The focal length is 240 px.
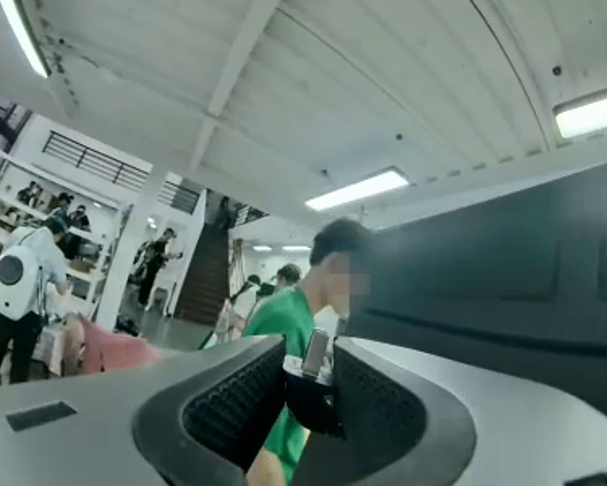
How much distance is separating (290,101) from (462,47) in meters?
1.218

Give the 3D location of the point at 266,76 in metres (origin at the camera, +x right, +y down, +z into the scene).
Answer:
(-0.272, -1.154, 1.486)

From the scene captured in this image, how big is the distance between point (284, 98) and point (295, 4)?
0.758 m

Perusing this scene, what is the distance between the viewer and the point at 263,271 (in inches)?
223.87

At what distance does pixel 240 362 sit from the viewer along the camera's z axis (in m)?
0.085

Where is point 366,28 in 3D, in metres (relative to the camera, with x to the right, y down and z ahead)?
(0.325, -1.118, 0.984)

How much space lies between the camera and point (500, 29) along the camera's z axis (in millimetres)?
724

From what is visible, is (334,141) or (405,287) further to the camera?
(334,141)

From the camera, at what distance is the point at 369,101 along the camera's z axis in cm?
149.2

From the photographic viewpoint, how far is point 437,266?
216mm

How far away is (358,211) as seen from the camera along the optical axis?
2.965 meters

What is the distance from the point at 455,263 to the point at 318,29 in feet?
4.810

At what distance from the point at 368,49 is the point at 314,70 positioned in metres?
0.381

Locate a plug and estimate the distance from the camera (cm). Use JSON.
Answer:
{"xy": [309, 391], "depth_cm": 10.2}

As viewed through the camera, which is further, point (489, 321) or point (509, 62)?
point (509, 62)

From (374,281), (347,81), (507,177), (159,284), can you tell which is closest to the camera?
(374,281)

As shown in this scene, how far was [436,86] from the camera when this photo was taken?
1208 mm

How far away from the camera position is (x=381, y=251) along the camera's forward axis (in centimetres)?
33.4
